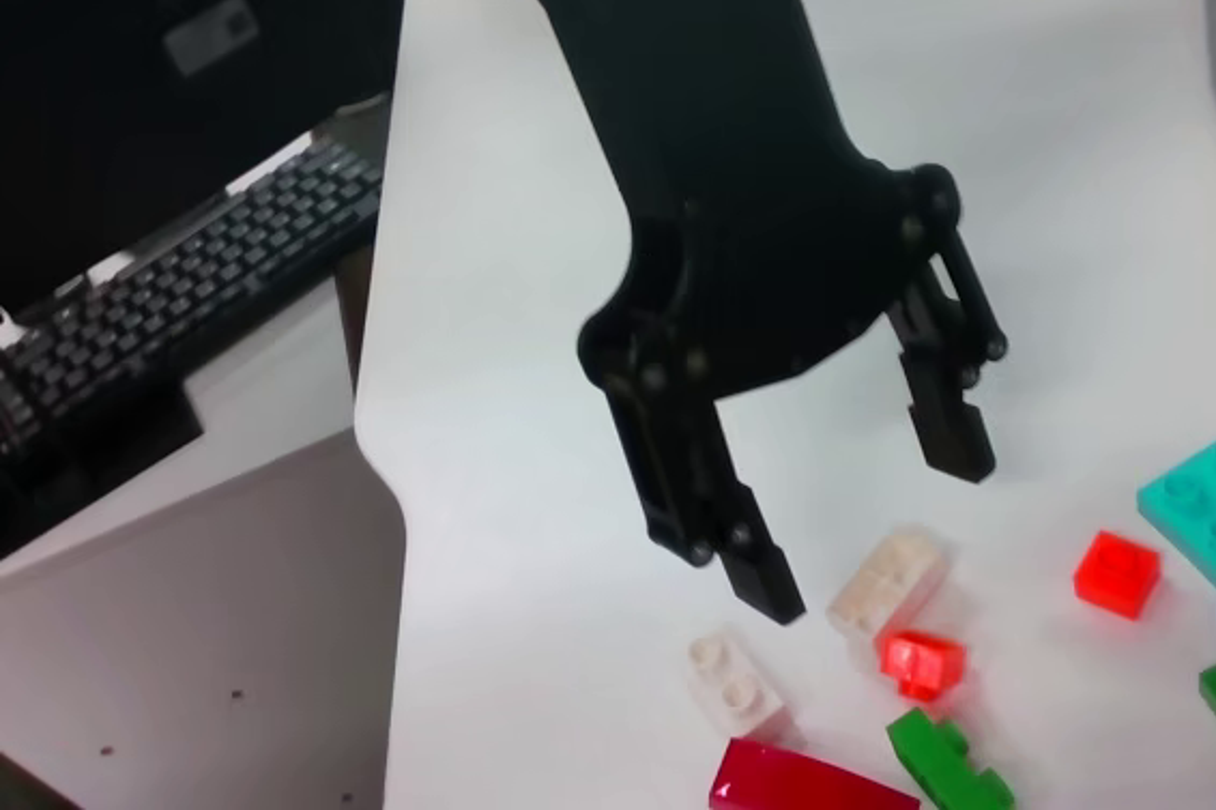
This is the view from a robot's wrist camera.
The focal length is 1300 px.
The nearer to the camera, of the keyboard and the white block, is the white block.
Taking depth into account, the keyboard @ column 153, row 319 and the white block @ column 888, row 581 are 66.6 centimetres apart.
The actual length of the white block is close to 3.3 centimetres.
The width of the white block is 1.7 centimetres.
